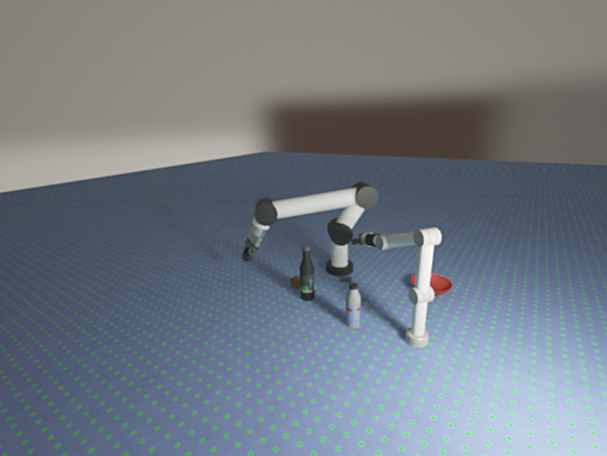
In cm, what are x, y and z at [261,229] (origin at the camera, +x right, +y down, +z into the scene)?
(-18.7, 0.6, 144.2)

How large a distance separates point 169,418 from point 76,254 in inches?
58.53

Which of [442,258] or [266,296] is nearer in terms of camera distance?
[266,296]

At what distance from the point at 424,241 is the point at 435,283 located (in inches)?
22.46

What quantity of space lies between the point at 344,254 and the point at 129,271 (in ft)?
3.570

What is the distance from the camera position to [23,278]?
1.608 m

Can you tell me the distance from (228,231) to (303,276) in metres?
1.040

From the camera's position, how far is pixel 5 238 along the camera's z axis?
219.0 cm

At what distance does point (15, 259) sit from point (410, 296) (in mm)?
2128

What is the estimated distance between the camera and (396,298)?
4.337 ft

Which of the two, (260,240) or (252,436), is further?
(260,240)

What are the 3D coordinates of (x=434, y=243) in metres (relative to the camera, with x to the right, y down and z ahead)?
(0.380, 0.045, 0.940)

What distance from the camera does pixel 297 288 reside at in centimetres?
142.1

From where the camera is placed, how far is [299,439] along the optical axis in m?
0.760

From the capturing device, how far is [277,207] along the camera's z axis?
4.651 feet

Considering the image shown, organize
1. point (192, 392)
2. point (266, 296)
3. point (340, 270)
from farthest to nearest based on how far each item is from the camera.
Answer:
point (340, 270) → point (266, 296) → point (192, 392)

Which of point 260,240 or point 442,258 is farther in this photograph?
point 442,258

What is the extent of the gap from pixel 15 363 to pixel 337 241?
121.3 centimetres

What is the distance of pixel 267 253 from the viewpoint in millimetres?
1812

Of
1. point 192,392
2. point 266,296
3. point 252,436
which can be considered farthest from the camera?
point 266,296

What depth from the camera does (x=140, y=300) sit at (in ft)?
4.507

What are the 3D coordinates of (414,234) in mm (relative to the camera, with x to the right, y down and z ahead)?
(328, 18, 958)

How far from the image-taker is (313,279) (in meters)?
1.309
